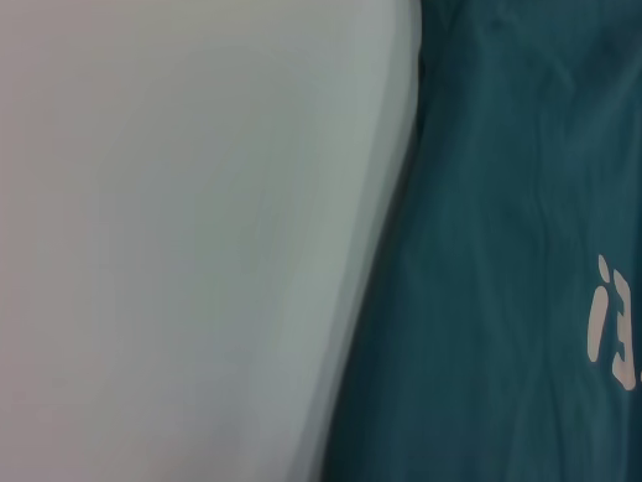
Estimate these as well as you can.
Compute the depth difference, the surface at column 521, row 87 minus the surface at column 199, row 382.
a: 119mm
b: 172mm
a
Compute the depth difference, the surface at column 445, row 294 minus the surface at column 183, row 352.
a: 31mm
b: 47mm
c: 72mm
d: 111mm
c
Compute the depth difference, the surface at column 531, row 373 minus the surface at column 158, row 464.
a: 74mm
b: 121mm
b
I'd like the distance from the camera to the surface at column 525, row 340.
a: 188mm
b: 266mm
b
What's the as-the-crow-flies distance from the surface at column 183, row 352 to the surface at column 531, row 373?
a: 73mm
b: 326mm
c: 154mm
c
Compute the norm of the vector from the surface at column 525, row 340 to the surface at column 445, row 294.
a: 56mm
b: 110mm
a
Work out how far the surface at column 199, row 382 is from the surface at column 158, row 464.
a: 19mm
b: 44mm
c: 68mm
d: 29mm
a
